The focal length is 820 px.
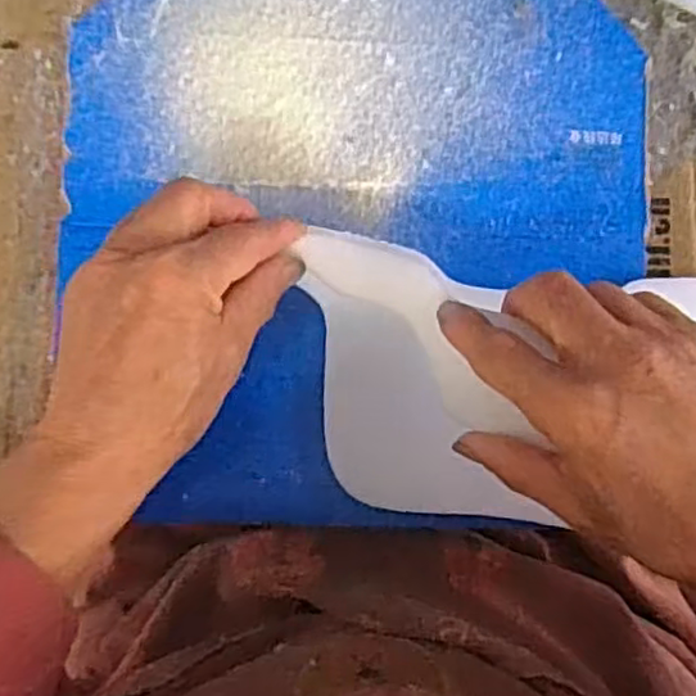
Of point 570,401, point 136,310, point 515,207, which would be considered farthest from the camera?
point 515,207

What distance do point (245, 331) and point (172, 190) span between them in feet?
0.217

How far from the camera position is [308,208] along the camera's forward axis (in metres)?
0.426

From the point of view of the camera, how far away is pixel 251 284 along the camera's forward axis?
1.179 ft

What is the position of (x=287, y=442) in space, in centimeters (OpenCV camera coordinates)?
(-2.9, 4.9, 43.5)

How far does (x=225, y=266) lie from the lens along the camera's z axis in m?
0.337

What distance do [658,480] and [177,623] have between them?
1.005 ft

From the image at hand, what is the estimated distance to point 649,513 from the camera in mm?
276

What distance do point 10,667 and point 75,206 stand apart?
0.226 metres

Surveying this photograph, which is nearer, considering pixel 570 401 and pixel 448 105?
pixel 570 401

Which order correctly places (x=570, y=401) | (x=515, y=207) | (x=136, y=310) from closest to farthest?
(x=570, y=401) → (x=136, y=310) → (x=515, y=207)

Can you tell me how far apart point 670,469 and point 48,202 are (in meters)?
0.329

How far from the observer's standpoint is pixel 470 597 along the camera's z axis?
425 mm

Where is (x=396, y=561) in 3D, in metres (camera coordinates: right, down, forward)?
(0.029, 0.116, 0.450)

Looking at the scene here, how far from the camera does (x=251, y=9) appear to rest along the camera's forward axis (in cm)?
43.0

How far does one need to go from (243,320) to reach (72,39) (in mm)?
191

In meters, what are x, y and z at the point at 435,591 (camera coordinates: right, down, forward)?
(0.048, 0.128, 0.432)

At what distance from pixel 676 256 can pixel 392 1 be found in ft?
0.655

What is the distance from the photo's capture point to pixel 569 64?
1.377 feet

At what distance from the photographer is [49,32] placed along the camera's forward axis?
0.438m

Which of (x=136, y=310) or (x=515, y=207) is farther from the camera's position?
(x=515, y=207)

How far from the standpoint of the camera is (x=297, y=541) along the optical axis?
46.4cm

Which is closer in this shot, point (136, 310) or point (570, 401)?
point (570, 401)
